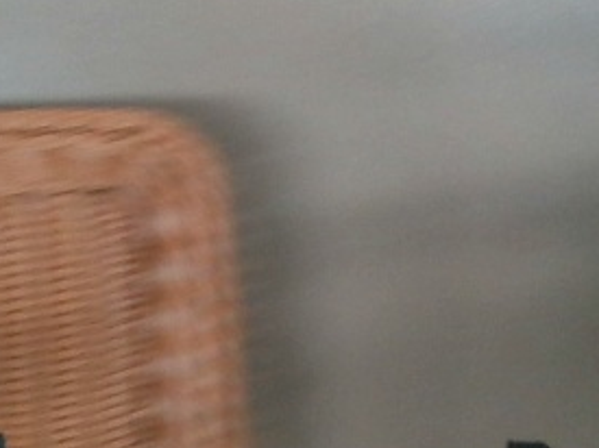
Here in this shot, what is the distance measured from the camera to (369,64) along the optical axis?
37.0cm

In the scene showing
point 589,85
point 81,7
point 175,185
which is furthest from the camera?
point 589,85

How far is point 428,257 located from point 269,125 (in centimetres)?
9.5

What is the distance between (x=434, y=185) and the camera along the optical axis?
1.254ft

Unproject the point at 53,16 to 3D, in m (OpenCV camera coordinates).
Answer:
(-0.105, -0.089, 0.354)

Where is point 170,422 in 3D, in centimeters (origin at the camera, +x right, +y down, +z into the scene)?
(-4.9, 7.5, 32.6)

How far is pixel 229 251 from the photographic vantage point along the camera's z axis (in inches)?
14.85

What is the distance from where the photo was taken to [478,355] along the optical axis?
397 millimetres

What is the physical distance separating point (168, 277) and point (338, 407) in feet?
0.388

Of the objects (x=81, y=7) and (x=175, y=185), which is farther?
(x=81, y=7)

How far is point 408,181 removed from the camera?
38.0cm

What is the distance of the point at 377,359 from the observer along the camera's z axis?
1.286 feet

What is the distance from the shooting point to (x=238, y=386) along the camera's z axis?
386 millimetres

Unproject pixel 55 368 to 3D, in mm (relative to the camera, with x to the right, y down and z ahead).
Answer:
(-108, 63, 378)

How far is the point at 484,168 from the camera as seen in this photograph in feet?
1.257

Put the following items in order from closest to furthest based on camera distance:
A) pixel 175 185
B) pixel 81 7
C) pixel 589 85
1. pixel 175 185
2. pixel 81 7
3. pixel 589 85

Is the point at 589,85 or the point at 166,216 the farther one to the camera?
the point at 589,85

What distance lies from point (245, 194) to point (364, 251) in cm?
6.0

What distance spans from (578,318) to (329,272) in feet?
0.396

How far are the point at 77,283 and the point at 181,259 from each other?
0.077 meters

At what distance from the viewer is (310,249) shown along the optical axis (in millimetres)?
381

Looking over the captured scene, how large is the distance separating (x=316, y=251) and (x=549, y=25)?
0.147m

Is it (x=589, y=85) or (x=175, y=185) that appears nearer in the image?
(x=175, y=185)
